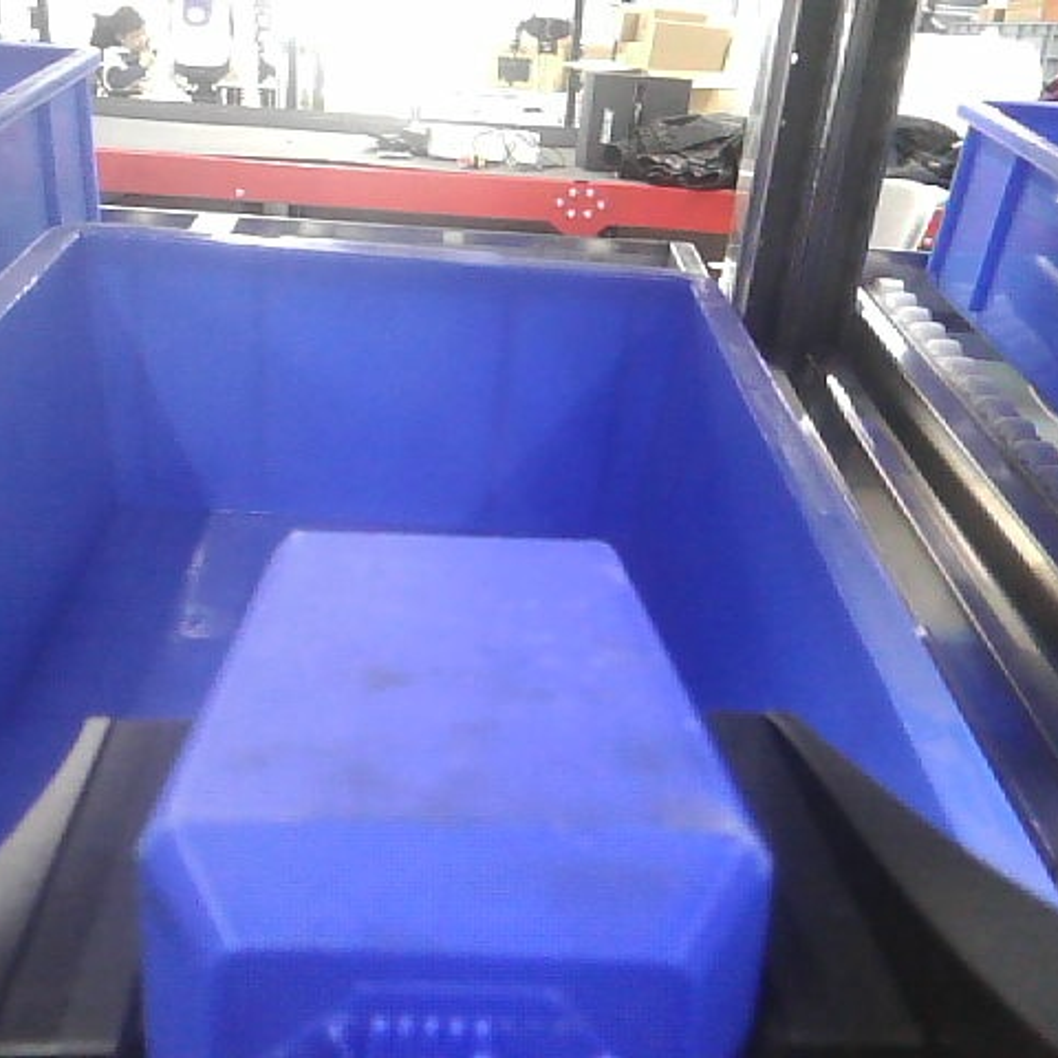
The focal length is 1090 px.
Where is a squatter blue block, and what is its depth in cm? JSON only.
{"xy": [450, 827], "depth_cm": 7.1}
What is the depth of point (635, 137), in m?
2.332
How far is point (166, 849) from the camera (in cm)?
6.9
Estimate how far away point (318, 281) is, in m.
0.573
